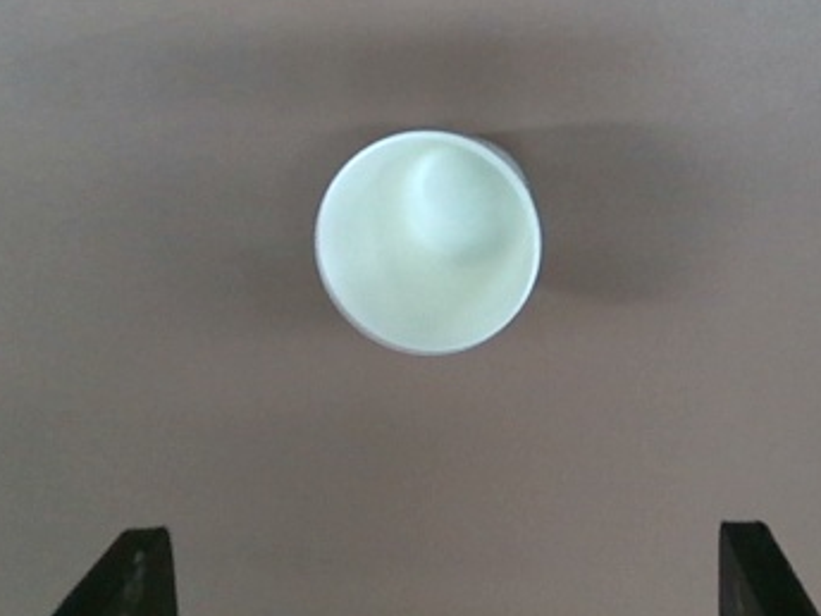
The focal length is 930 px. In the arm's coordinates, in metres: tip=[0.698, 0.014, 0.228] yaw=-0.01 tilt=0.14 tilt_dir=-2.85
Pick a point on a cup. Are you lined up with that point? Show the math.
Cup: at (430, 235)
Going straight down, the gripper lands at: (551, 256)
Gap right in the picture ≈ -0.048 m
Gap up in the picture ≈ 0.013 m
Picture right, in the arm's axes = (cos(yaw), sin(yaw)) = (cos(-0.01), sin(-0.01)) = (1.000, -0.010)
Picture up, in the arm's axes = (-sin(yaw), cos(yaw)) = (0.010, 1.000)
Move = gap right × picture right + gap up × picture up = -0.048 × (1.000, -0.010) + 0.013 × (0.010, 1.000) = (-0.048, 0.013) m
New position = tip + move = (0.698, 0.014) + (-0.048, 0.013) = (0.650, 0.027) m
Distance to move = √((-0.048)² + 0.013²) = 0.050 m
Lined up (within 0.02 m)? 0.050 ≥ 0.02, so no
